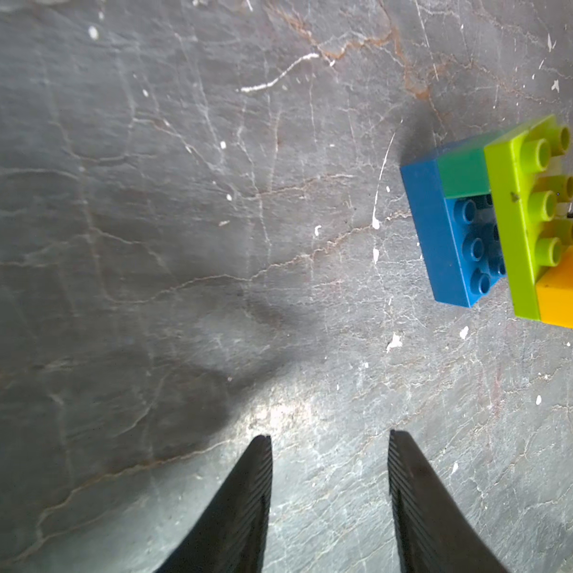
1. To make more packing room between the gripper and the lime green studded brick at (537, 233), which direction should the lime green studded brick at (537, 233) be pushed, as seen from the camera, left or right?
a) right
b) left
a
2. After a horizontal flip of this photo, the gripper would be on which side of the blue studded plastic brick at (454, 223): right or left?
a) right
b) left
a
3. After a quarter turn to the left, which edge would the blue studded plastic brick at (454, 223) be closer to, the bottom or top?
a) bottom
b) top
b
